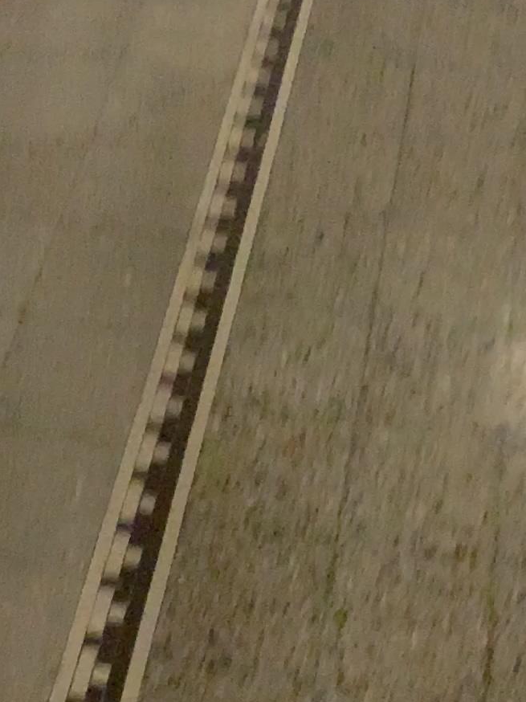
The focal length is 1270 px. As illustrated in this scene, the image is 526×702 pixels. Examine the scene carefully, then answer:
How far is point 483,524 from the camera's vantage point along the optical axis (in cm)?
162

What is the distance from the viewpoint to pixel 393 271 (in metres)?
1.92

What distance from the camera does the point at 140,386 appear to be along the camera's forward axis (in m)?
1.77

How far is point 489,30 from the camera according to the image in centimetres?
231

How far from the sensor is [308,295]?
1.89 meters

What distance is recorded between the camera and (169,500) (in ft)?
5.42

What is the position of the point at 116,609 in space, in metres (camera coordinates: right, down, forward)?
(-0.18, 0.31, 1.55)

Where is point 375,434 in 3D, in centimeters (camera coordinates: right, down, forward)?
(15, 11, 172)

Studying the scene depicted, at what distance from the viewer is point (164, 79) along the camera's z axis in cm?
222

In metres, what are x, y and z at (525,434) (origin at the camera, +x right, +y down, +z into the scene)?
(0.36, 0.11, 1.72)

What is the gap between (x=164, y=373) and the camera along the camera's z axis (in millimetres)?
1785

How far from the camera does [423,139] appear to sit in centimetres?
212
